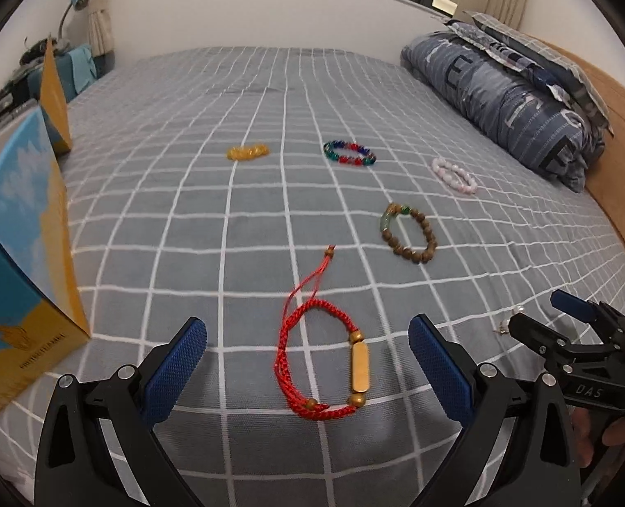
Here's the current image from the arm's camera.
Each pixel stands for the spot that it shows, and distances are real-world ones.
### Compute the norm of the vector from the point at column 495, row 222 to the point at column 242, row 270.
29.2 cm

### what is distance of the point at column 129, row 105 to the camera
42.6 cm

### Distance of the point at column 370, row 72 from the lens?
77.0 cm

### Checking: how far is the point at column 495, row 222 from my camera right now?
25.2 cm

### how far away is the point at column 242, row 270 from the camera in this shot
16.4 cm

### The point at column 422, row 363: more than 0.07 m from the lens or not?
yes

